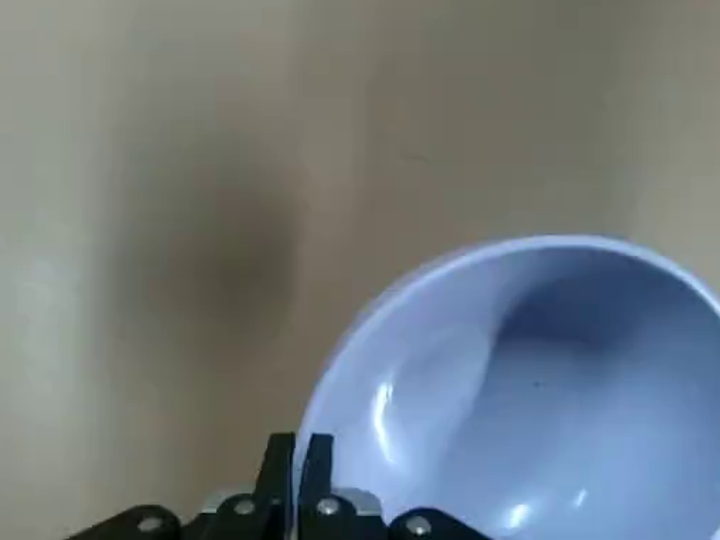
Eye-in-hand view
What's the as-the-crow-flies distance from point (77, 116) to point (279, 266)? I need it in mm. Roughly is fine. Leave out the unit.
115

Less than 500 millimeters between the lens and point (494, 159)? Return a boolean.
true

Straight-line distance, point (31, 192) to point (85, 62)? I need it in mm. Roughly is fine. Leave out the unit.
63

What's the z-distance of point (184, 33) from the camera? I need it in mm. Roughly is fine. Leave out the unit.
247

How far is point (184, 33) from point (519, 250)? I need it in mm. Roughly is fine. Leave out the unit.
191

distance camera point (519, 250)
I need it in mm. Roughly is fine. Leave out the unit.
138

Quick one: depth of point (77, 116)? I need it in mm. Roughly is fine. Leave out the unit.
242

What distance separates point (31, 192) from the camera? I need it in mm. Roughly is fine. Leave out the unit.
242

